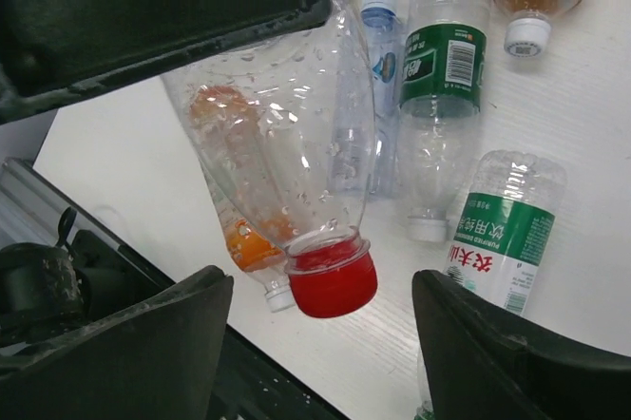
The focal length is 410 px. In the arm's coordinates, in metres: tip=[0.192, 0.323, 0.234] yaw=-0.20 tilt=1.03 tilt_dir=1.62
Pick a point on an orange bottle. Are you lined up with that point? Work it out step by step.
Orange bottle: pixel (529, 35)
Spot straight below the gripper: (420, 273)
Error right in the picture ≈ 0.089 m
Error up in the picture ≈ 0.175 m
Picture right, in the arm's axes = (cos(yaw), sin(yaw)) = (cos(-0.20), sin(-0.20)) = (0.980, -0.199)
Picture up, in the arm's axes = (-sin(yaw), cos(yaw)) = (0.199, 0.980)
Move = error right * picture right + error up * picture up = 0.089 * (0.980, -0.199) + 0.175 * (0.199, 0.980) = (0.122, 0.154) m
Target = tip + move = (0.192, 0.323) + (0.122, 0.154) = (0.314, 0.477) m
Length of the move = sqrt(0.122^2 + 0.154^2) = 0.196 m
Lined up (within 0.02 m)? 0.196 >= 0.02, so no
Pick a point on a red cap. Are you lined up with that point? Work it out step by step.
Red cap: pixel (334, 290)
Spot straight below the gripper: (420, 273)
Error right in the picture ≈ 0.014 m (measured parallel to the ground, though from here the point appears left of the landing spot)
Error up in the picture ≈ -0.003 m
Picture right, in the arm's axes = (cos(yaw), sin(yaw)) = (cos(-0.20), sin(-0.20)) = (0.980, -0.199)
Picture up, in the arm's axes = (-sin(yaw), cos(yaw)) = (0.199, 0.980)
Move = error right * picture right + error up * picture up = 0.014 * (0.980, -0.199) + (-0.003) * (0.199, 0.980) = (0.013, -0.006) m
Target = tip + move = (0.192, 0.323) + (0.013, -0.006) = (0.205, 0.317) m
Length of the move = sqrt(0.013^2 + (-0.006)^2) = 0.014 m
Lined up (within 0.02 m)? 0.014 < 0.02, so yes
